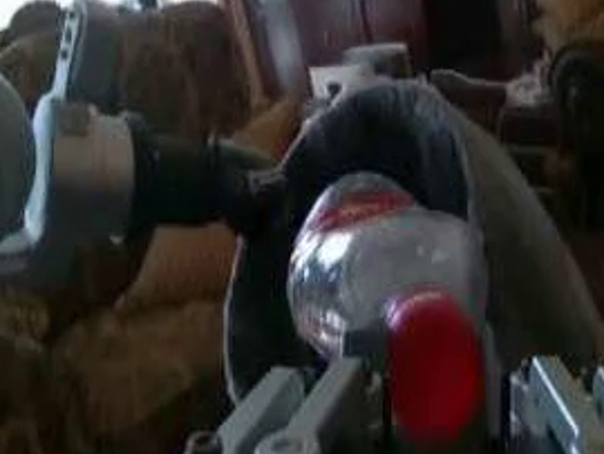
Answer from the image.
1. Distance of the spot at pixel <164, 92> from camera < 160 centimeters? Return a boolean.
false
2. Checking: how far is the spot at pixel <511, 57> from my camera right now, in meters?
2.684
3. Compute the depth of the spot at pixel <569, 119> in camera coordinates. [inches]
68.4
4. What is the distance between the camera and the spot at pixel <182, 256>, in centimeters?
177.4
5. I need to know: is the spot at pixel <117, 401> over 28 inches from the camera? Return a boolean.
true
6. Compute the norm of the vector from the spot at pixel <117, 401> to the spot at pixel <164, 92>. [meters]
0.814
